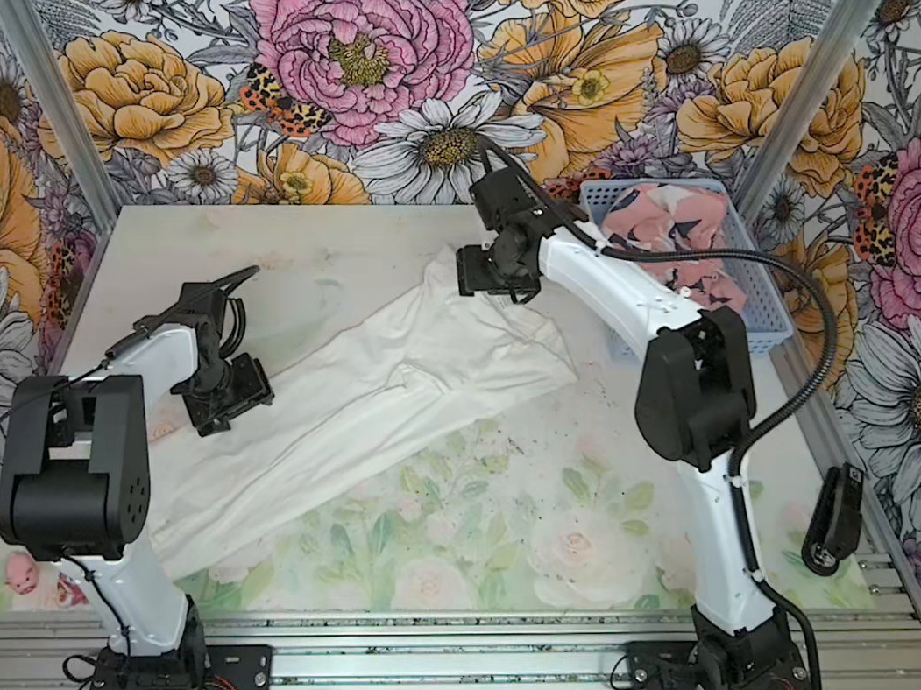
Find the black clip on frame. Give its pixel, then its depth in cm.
(832, 536), 81.5 cm
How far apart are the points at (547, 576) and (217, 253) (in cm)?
73.3
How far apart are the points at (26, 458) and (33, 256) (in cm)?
62.9
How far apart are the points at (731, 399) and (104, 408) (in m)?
0.530
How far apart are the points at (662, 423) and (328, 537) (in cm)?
47.2
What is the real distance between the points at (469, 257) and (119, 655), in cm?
59.5
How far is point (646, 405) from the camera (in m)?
0.616
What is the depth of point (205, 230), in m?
1.234
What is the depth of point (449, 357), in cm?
102.7
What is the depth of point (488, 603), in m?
0.811
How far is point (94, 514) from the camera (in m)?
0.486
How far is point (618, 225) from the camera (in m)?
1.118
